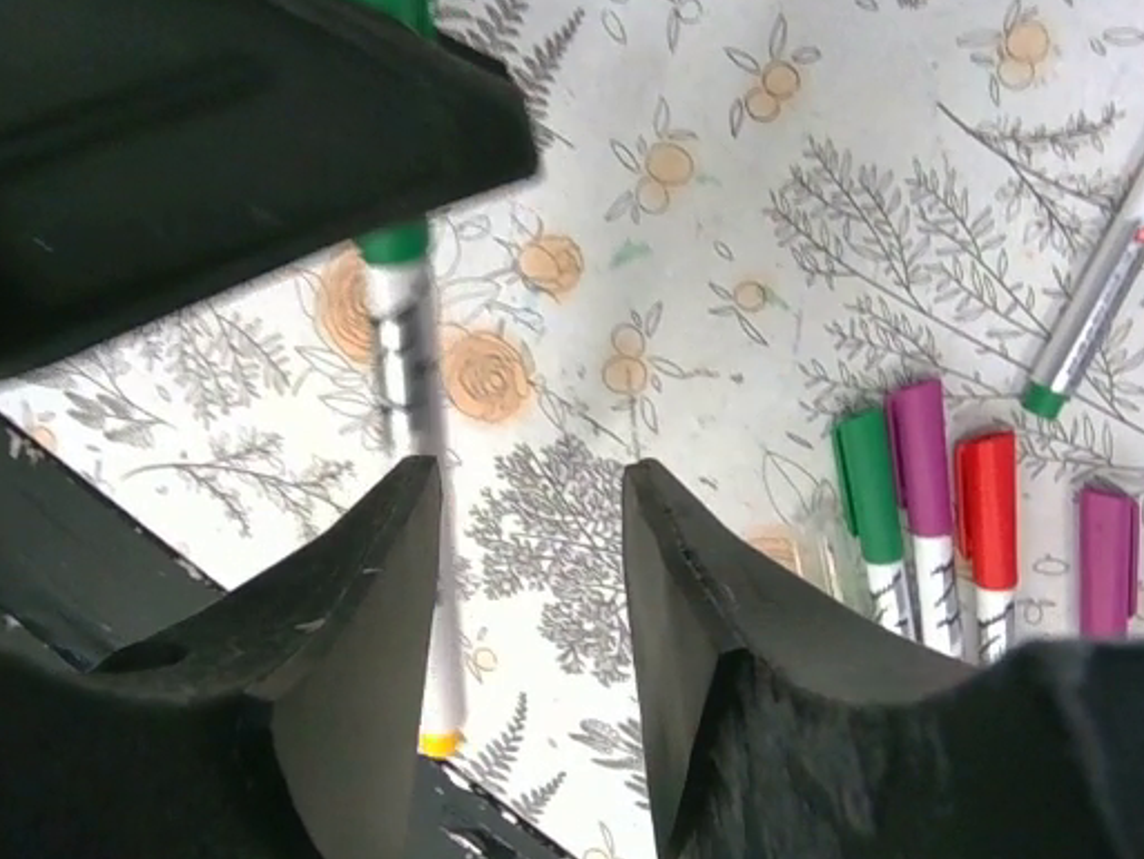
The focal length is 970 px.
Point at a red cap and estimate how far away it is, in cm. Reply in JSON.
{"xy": [989, 451], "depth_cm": 24.7}
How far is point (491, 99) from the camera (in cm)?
12.4
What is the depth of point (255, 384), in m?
0.31
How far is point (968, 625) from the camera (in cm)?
26.4
